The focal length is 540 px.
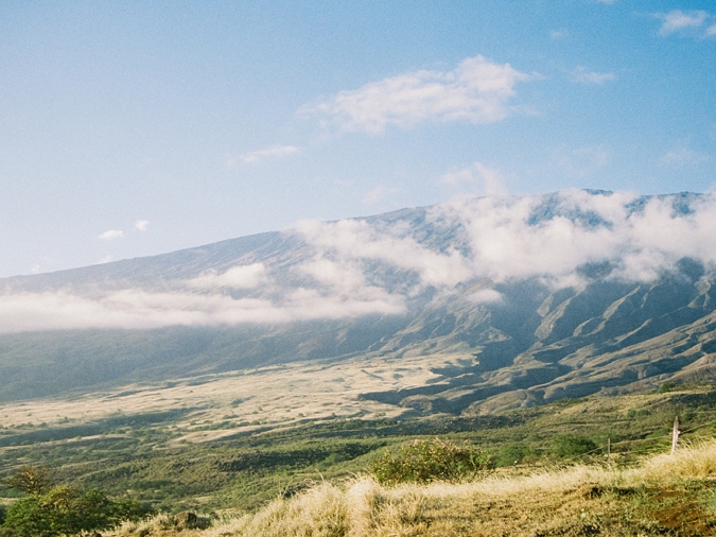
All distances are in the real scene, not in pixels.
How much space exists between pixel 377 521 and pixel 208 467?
2931 inches

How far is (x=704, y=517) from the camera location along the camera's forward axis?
6.48 m

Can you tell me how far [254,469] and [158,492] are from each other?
50.0 ft

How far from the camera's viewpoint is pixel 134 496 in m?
57.6

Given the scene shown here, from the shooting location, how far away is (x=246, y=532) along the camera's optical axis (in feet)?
27.9

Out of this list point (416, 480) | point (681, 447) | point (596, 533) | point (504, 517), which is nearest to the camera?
point (596, 533)

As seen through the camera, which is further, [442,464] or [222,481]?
[222,481]

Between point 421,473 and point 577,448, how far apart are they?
3388cm

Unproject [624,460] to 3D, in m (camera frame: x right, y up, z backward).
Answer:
(13.55, -9.76, -26.81)

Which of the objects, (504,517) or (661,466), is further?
(661,466)

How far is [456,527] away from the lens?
277 inches

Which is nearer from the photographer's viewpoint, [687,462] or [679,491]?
[679,491]

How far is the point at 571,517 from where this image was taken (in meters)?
6.88

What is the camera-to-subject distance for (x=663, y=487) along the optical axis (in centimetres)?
795

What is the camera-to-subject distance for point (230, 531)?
9040 millimetres

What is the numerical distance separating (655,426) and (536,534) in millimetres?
83492

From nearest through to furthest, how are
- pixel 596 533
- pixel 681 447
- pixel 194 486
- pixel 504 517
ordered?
1. pixel 596 533
2. pixel 504 517
3. pixel 681 447
4. pixel 194 486

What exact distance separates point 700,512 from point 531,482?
3332 mm

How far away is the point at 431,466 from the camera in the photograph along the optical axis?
25.7 m

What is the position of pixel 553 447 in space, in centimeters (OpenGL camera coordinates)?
(2161, -1981, -5854)

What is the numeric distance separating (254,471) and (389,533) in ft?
232

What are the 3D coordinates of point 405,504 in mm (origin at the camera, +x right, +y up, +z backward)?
(726, -3571, -8061)

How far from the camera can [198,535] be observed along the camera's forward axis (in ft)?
31.9
